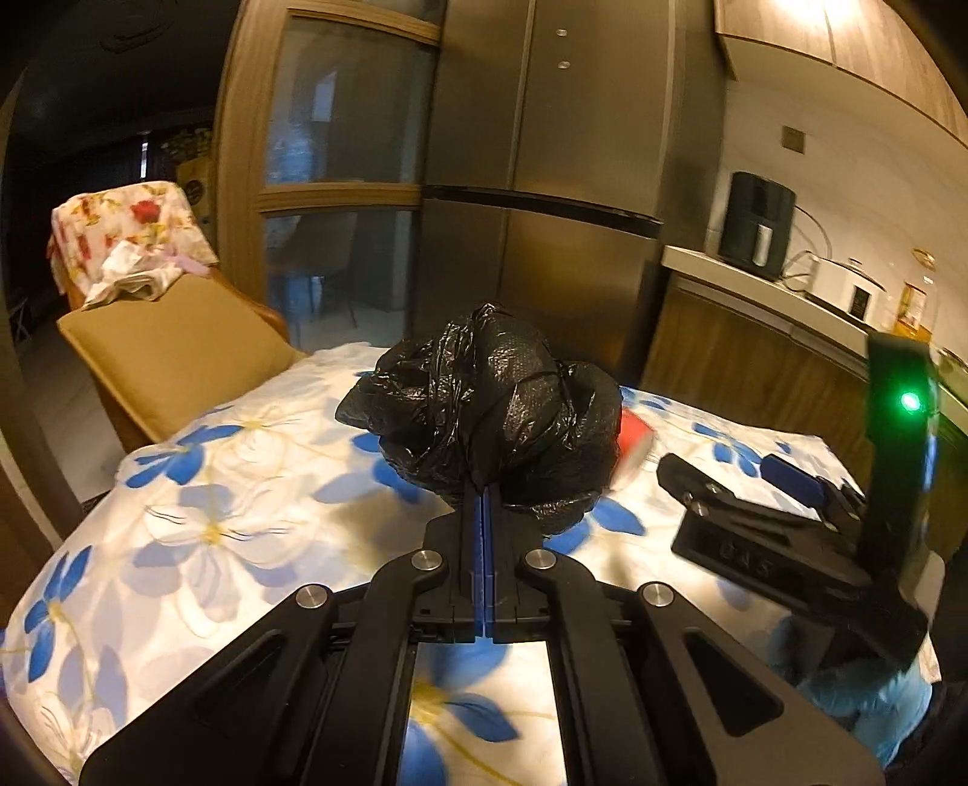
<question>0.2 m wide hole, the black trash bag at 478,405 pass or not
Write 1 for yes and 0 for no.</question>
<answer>1</answer>
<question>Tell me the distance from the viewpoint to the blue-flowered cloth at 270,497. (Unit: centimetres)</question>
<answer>Around 19.3 cm.</answer>
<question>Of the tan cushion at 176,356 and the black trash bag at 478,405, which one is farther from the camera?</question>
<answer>The tan cushion.</answer>
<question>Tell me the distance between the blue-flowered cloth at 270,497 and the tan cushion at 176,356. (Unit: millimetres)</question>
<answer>Around 438 mm.</answer>
